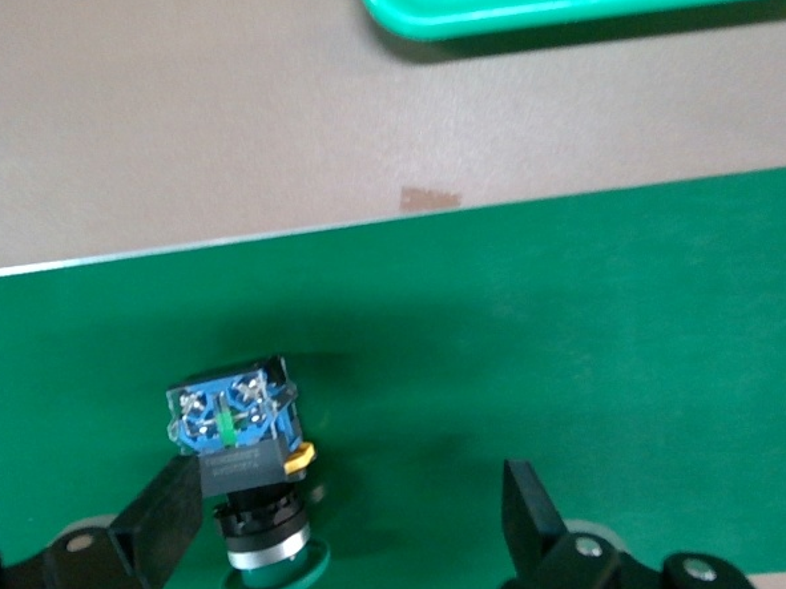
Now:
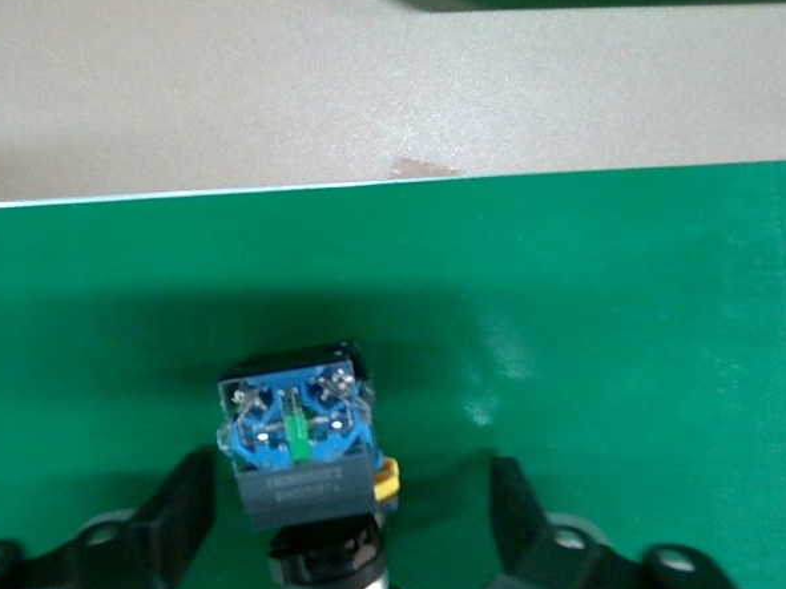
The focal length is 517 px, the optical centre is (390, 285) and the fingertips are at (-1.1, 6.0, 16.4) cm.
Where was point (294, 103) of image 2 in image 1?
[318, 149]
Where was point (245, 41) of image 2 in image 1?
[274, 103]
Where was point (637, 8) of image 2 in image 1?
[608, 45]
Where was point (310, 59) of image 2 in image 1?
[328, 112]
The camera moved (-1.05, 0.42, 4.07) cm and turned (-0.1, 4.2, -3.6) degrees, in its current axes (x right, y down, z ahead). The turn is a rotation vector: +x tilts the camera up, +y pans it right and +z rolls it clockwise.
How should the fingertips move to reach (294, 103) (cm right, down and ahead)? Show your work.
Match in image 1: (318, 149)
Lens distortion: small
With the camera's turn undone = (318, 149) rotated by (0.1, -4.2, 3.6) degrees = (288, 141)
Parallax in y = 141 - 103 = 38 px
Pixels from centre = 141 - 285 = -144 px
Depth = (focal length * move down - pixels from centre * move ahead) / parallax = (517 * 0.42 - (-144) * 4.07) / 38 = (217.14 - (-586.08)) / 38 = 803.22 / 38 = 21.1 cm
Right of the camera = (x - centre x) * depth / focal length = (294 - 390) * 21.1 / 517 = -3.9 cm
Down from the camera = (y - centre y) * depth / focal length = (103 - 285) * 21.1 / 517 = -7.4 cm
Offset = (right, down, depth) - fingertips = (-3.9, -7.4, 21.1) - (-1.1, 6.0, 16.4) = (-2.8, -13.4, 4.7) cm
Between the fingers? no
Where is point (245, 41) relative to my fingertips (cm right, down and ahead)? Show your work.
Match in image 1: (274, 103)
Lens distortion: small
With the camera's turn undone = (274, 103) rotated by (0.1, -4.2, 3.6) degrees = (245, 90)
Parallax in y = 90 - 41 = 49 px
Pixels from centre = 90 - 285 = -195 px
Depth = (focal length * move down - pixels from centre * move ahead) / parallax = (517 * 0.42 - (-195) * 4.07) / 49 = (217.14 - (-793.65)) / 49 = 1010.79 / 49 = 20.6 cm
Right of the camera = (x - centre x) * depth / focal length = (245 - 390) * 20.6 / 517 = -5.8 cm
Down from the camera = (y - centre y) * depth / focal length = (41 - 285) * 20.6 / 517 = -9.7 cm
Offset = (right, down, depth) - fingertips = (-5.8, -9.7, 20.6) - (-1.1, 6.0, 16.4) = (-4.7, -15.7, 4.2) cm
Between the fingers? no
